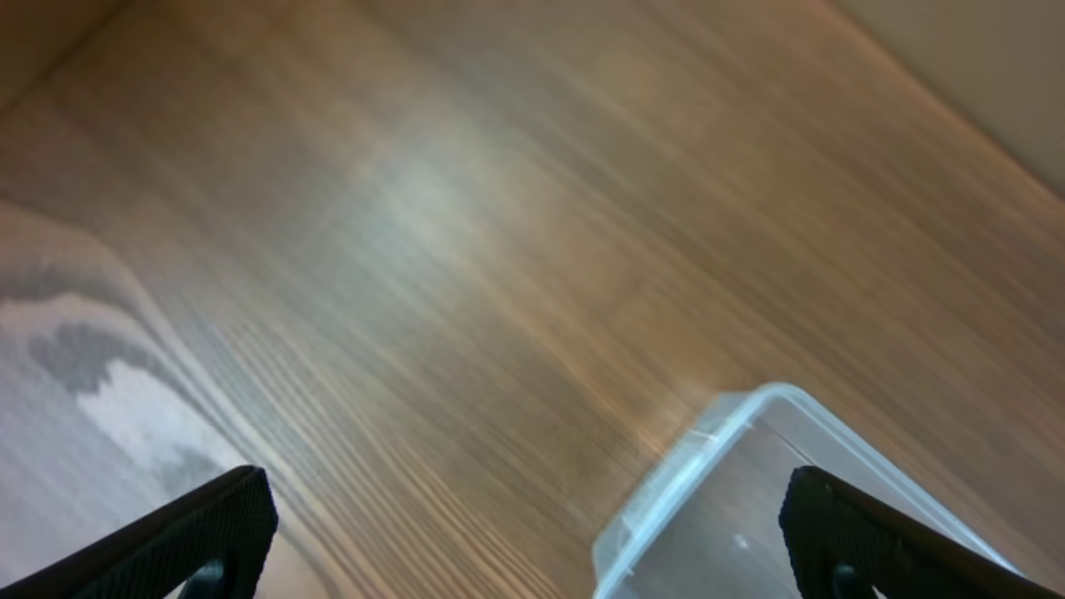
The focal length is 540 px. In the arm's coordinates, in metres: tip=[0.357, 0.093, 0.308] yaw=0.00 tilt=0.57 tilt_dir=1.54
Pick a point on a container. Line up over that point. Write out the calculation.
Container: pixel (689, 543)
Where the gripper would land: (525, 394)
Offset right in the picture ≈ 0.125 m
Offset up in the picture ≈ -0.111 m
Picture right, in the arm's axes = (cos(yaw), sin(yaw)) = (cos(0.00), sin(0.00)) = (1.000, 0.000)
Picture up, in the arm's axes = (-sin(yaw), cos(yaw)) = (0.000, 1.000)
Move = offset right × picture right + offset up × picture up = 0.125 × (1.000, 0.000) + (-0.111) × (0.000, 1.000) = (0.125, -0.111) m
Target = tip + move = (0.357, 0.093) + (0.125, -0.111) = (0.482, -0.018) m
Distance to move = √(0.125² + (-0.111)²) = 0.167 m
Lined up before moving (within 0.02 m)? 0.167 ≥ 0.02, so no
